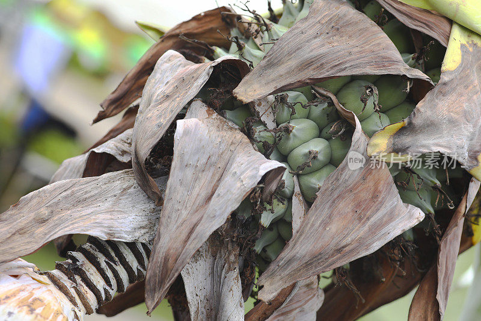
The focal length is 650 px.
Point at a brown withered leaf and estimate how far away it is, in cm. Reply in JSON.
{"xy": [201, 193], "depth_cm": 96.1}
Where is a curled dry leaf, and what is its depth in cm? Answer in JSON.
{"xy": [343, 220], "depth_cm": 99.0}
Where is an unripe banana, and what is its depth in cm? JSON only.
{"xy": [297, 135], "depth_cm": 106.5}
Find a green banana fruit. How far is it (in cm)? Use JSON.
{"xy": [305, 155], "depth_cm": 105.4}
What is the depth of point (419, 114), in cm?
99.9
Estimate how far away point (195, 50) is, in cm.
132.7
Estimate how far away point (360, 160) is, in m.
1.001
